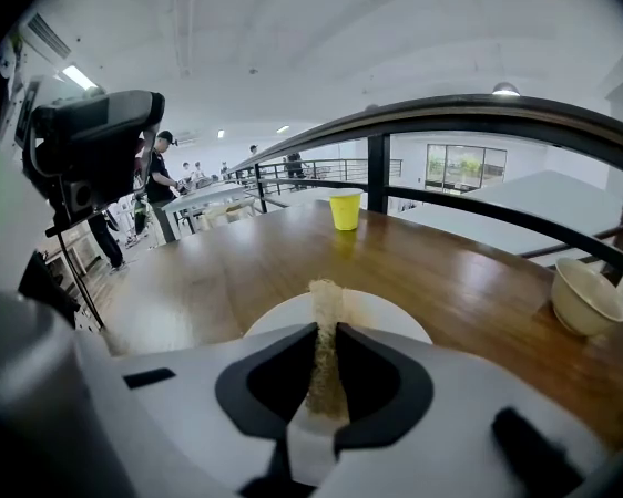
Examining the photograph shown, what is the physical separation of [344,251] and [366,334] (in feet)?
0.61

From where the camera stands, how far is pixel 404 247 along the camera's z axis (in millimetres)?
254

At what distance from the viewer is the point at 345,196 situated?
30.2cm

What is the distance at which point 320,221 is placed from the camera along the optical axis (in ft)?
1.34

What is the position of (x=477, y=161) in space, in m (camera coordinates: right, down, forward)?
(4.755, -2.567, 3.091)

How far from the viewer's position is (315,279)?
0.701 feet

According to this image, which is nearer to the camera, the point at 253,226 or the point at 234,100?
the point at 253,226

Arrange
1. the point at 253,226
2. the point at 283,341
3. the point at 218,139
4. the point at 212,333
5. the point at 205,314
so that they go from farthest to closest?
the point at 218,139
the point at 253,226
the point at 205,314
the point at 212,333
the point at 283,341

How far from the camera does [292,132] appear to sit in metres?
4.54

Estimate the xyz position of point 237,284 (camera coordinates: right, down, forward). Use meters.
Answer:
(-0.102, 0.050, 0.221)

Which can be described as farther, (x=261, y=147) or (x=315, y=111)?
(x=261, y=147)

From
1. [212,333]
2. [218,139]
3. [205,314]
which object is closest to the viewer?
[212,333]

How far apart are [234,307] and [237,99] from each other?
5.16m

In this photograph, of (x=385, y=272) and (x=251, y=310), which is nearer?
(x=251, y=310)

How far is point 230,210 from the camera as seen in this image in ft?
3.95

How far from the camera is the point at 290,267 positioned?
245 mm

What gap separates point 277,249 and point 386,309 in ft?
0.70

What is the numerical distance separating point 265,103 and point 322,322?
5.29 m

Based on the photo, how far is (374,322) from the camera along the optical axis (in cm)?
13.8

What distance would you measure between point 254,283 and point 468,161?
6256 mm

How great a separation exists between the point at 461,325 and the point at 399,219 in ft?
0.99

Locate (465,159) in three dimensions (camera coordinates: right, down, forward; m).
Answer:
(4.583, -2.708, 3.412)

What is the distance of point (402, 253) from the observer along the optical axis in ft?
0.78
